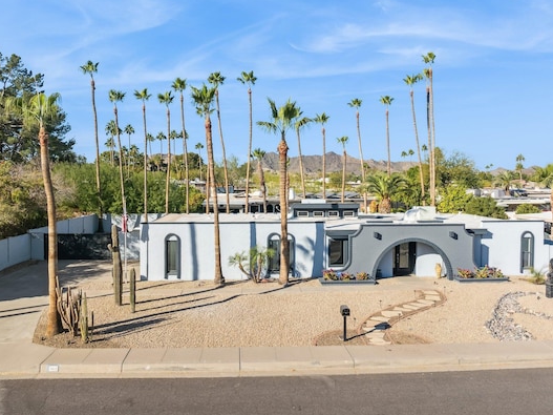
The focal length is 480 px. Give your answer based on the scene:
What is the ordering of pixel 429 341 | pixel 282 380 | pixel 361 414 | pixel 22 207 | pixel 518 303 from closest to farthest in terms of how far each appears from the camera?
pixel 361 414
pixel 282 380
pixel 429 341
pixel 518 303
pixel 22 207

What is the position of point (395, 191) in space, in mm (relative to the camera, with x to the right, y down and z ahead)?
(9266, -1227, 37238)

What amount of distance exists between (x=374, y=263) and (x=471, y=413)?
1314cm

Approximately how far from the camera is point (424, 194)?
54657 mm

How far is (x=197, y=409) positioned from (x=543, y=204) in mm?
51856

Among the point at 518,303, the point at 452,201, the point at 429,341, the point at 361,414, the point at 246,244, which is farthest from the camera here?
the point at 452,201

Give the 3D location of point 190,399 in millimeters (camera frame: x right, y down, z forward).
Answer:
(-1855, 4151, 10559)

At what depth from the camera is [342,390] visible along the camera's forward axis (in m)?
11.0

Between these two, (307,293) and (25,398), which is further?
(307,293)

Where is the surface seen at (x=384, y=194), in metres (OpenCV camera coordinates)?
(8.07, -0.94, 35.62)

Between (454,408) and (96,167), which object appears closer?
(454,408)

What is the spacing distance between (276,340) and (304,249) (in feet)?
31.2

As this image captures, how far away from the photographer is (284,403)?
1031cm

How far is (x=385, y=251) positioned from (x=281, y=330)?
30.4 feet

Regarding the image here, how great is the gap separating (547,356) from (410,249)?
11.6 m

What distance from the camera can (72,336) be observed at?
1432 cm

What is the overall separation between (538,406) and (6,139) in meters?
54.1

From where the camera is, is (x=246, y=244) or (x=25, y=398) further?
(x=246, y=244)

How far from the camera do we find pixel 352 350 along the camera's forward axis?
43.8 feet

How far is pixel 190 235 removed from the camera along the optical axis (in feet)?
76.2

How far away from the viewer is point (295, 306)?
18.2m

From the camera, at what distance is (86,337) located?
13.9m

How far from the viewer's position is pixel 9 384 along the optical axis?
1152cm
